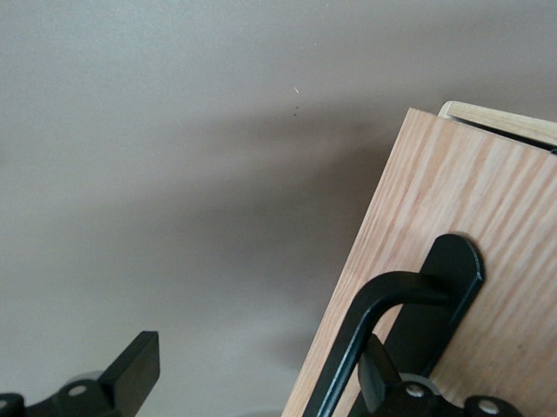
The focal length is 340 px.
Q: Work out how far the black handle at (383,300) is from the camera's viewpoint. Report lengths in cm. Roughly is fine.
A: Maybe 13cm.
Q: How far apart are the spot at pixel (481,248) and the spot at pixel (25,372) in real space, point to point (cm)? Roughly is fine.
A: I'd say 53cm.
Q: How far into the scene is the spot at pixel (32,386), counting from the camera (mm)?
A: Its depth is about 438mm.
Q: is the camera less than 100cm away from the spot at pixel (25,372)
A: Yes
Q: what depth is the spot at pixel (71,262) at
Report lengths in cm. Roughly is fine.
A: Looks like 37cm.
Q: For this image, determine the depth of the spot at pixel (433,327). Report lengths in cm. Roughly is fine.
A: The depth is 14cm.
